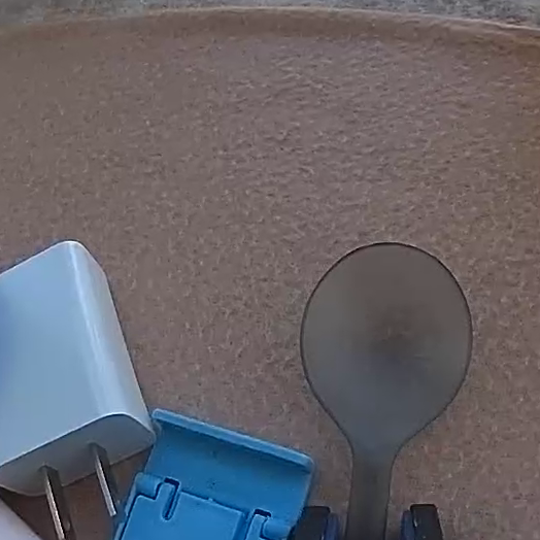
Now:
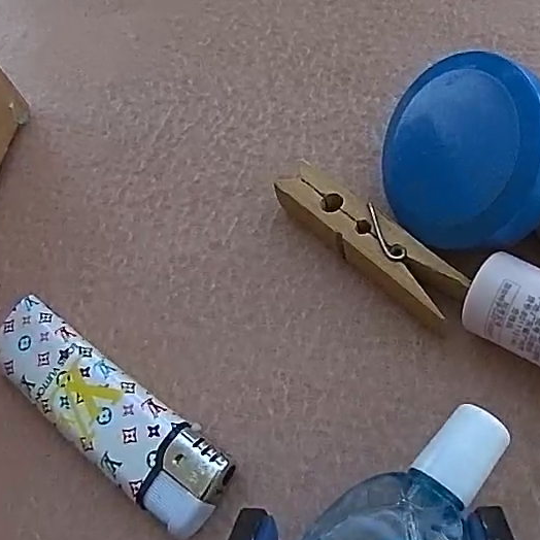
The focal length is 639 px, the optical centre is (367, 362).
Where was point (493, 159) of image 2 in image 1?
out of view
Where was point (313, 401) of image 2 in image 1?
out of view
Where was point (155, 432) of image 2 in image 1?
out of view
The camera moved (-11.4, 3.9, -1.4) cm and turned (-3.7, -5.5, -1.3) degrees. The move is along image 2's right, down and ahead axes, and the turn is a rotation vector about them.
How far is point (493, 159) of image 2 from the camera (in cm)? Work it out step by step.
Same point in image 1: out of view, so can't triangulate
Depth ≈ 13.3 cm
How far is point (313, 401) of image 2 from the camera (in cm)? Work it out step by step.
Same point in image 1: out of view, so can't triangulate
Depth ≈ 15.1 cm
